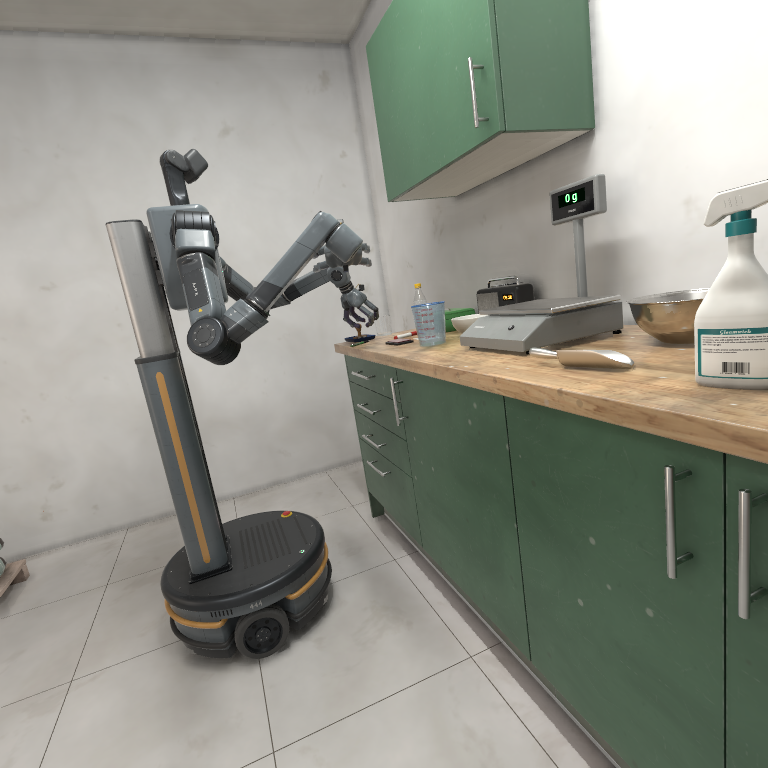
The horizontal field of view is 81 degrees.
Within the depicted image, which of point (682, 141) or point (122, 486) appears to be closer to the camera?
point (682, 141)

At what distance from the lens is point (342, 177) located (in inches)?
111.48

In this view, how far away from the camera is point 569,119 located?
49.89 inches

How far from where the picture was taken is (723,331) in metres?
0.621

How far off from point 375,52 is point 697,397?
1776mm

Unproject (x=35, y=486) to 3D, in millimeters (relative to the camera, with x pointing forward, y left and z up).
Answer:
(2454, 1894, -557)

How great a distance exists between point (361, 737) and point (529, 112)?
171.4 centimetres

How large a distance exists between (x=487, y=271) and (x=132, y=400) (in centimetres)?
206.1

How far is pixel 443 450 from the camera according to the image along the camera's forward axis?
53.26 inches

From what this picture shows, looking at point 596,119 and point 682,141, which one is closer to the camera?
point 682,141

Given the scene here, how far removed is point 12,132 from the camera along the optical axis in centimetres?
222.1

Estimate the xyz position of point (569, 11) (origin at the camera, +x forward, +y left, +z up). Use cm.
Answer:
(122.1, -50.2, 100.7)

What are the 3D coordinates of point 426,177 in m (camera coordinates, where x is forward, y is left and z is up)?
(1.592, -0.150, 0.728)

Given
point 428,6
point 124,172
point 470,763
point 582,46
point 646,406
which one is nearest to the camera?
point 646,406

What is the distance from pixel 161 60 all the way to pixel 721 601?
10.369 ft

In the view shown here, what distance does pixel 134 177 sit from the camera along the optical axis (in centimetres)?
243.1

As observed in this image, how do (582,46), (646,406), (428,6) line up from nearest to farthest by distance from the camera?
(646,406), (582,46), (428,6)

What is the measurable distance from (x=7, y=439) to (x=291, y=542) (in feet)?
5.922

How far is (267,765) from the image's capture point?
1.142m

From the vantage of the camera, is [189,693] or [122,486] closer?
[189,693]

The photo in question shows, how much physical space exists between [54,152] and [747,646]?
313.5 centimetres

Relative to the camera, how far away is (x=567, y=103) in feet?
4.127

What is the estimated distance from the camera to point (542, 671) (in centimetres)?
109.9
